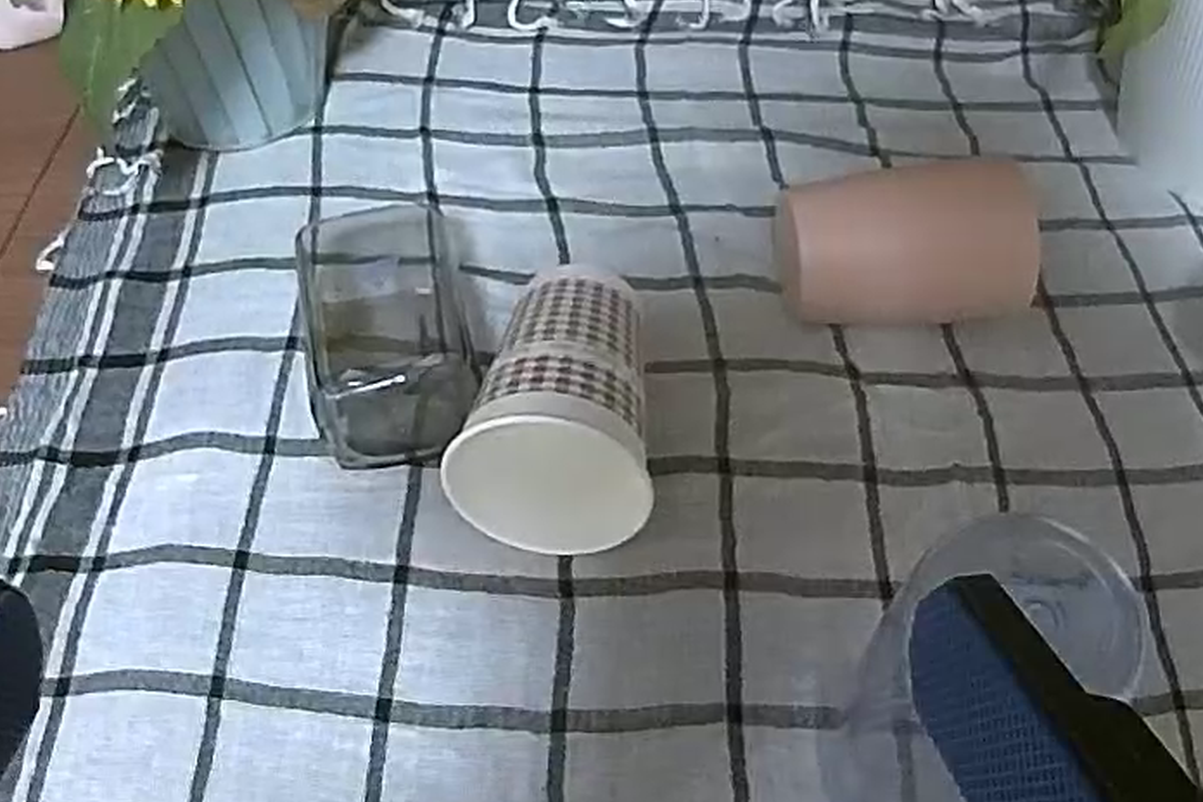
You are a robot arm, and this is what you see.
Suppose a gust pushed the sunflower vase rightward in the camera's view. Would that bring it nearer to the pink cup at x=913, y=244 side to side?
(a) yes (b) no
Answer: a
Would taping a card over the right half of the image leave the sunflower vase mostly uncovered?
(a) no (b) yes
Answer: b
